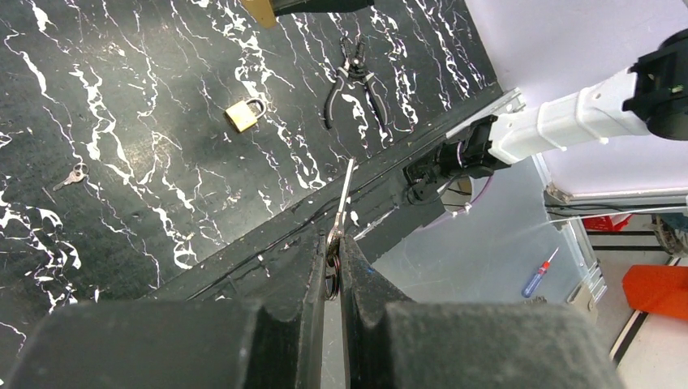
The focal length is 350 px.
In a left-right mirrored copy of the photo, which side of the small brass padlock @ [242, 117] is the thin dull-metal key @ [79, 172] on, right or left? right
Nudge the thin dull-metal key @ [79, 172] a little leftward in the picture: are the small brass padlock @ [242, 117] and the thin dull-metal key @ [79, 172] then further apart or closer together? further apart
